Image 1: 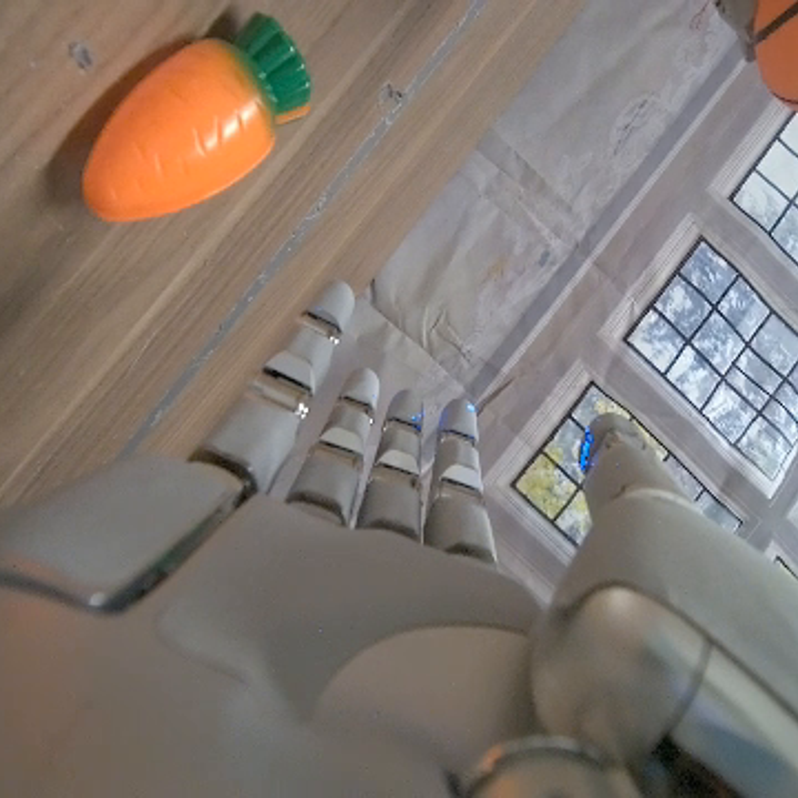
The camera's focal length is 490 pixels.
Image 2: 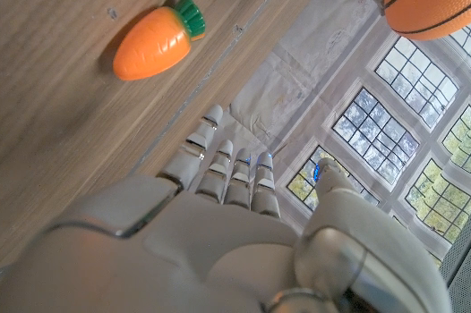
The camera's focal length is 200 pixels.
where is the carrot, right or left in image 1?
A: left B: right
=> A
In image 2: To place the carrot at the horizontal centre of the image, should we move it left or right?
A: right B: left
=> A
